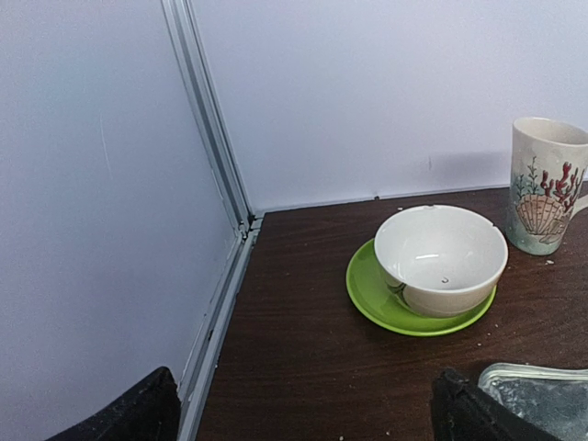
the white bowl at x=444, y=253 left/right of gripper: right
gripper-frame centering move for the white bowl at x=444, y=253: 14 cm right / 5 cm down
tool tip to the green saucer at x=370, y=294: 21 cm
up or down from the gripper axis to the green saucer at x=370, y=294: down
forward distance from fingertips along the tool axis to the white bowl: 19 cm
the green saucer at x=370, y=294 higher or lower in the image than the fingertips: higher
